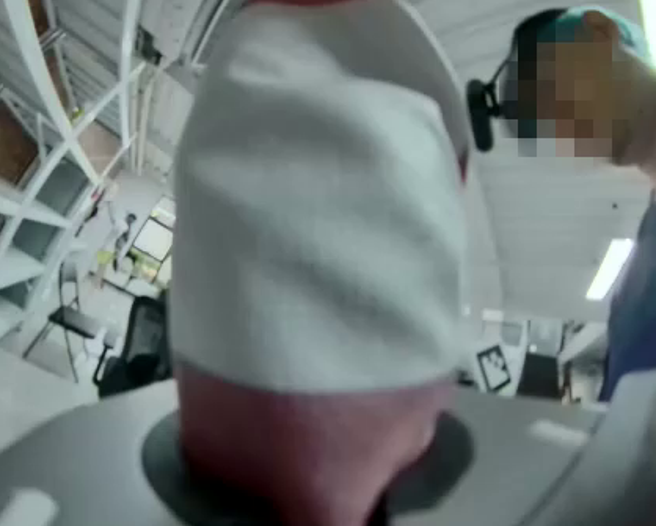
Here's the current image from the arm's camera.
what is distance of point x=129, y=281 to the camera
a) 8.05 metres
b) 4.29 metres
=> b
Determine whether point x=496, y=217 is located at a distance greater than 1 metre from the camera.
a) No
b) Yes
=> b
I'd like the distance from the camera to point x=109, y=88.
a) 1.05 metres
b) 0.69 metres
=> b
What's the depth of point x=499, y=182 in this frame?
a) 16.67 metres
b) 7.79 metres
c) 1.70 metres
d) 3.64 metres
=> c
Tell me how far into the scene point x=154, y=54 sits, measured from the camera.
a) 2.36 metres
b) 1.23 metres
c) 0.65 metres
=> b
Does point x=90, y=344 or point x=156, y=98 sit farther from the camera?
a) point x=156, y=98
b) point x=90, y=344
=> a
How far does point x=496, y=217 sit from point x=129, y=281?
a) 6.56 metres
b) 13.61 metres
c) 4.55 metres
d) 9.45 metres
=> a
